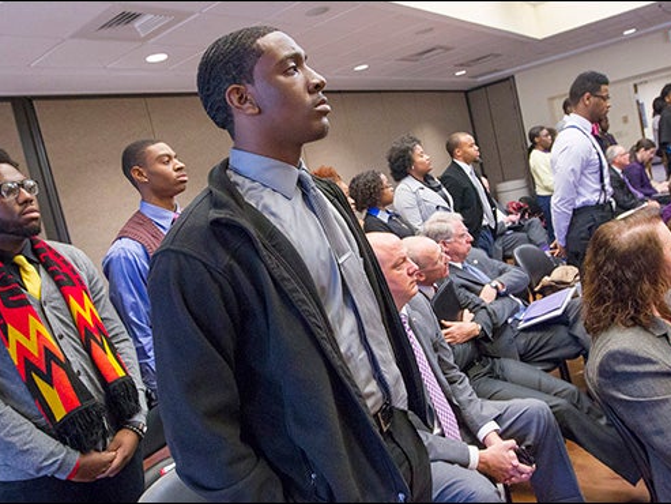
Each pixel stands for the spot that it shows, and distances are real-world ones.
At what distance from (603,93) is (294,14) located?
174 cm

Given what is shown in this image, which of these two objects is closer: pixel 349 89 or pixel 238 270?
pixel 238 270

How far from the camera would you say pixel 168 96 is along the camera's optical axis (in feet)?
11.7

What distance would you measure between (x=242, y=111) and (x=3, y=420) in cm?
82

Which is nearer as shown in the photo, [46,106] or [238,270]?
[238,270]

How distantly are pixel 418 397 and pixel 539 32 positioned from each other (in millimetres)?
5286

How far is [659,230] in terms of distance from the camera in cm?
139

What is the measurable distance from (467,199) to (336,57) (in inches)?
44.4

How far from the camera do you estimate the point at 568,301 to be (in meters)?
2.26

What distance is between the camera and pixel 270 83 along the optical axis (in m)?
0.84

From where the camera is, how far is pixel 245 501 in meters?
0.74

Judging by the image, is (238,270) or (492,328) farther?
(492,328)

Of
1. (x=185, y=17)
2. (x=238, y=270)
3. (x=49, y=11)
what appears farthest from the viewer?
(x=185, y=17)

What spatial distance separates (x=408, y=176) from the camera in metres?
2.65

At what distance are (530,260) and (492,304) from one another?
0.79 meters

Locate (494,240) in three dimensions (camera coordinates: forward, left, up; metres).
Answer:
(3.11, -0.93, 0.07)

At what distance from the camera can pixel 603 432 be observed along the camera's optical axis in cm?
179

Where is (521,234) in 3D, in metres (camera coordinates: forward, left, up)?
(3.31, -1.16, 0.11)

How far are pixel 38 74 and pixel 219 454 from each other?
2688mm

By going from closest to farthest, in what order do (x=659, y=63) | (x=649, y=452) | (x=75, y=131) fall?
1. (x=649, y=452)
2. (x=75, y=131)
3. (x=659, y=63)

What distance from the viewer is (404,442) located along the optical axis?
91 cm

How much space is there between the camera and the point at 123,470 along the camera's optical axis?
1294 mm

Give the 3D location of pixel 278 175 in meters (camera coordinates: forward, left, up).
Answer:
(0.88, 0.09, 0.13)
